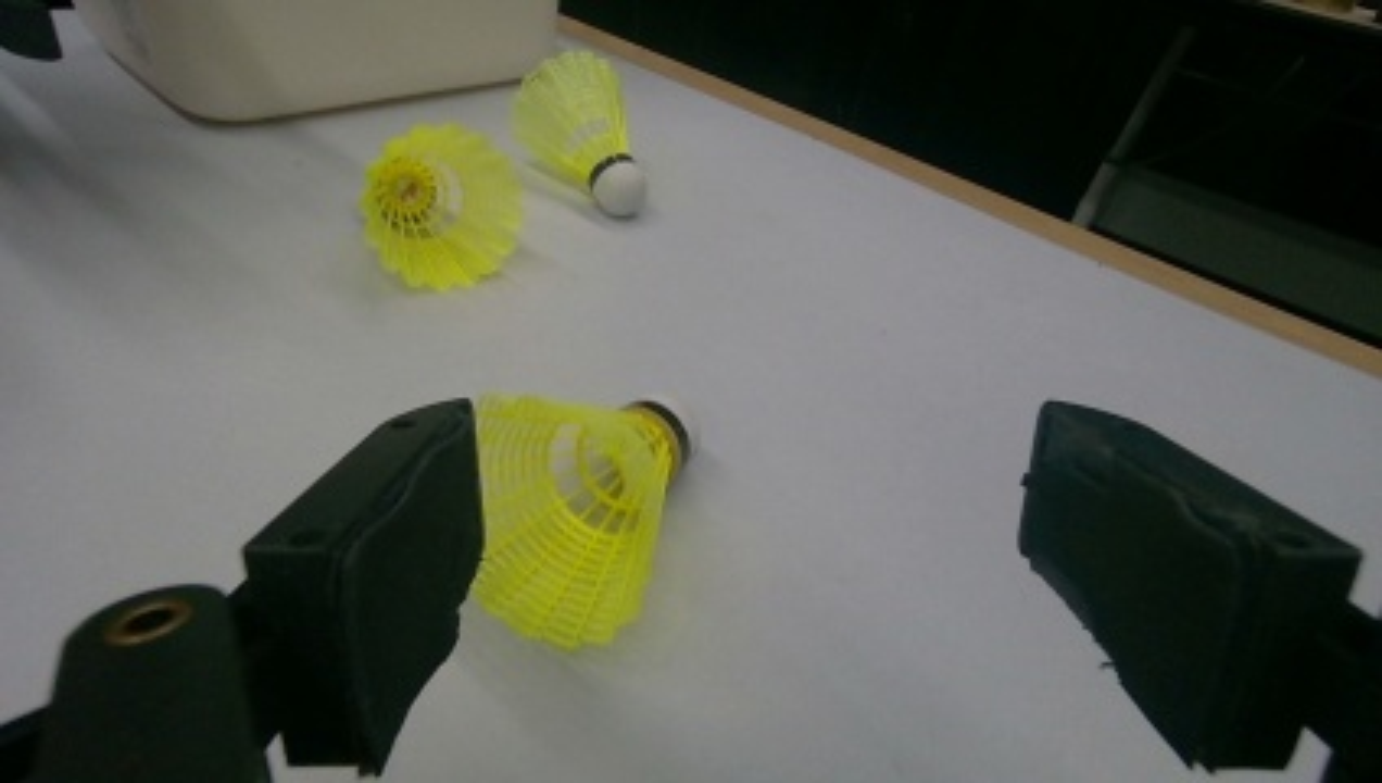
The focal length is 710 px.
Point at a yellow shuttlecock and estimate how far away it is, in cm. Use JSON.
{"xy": [438, 200], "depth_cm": 28.8}
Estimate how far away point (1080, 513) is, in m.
0.085
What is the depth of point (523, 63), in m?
0.473
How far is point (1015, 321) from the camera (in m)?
0.342
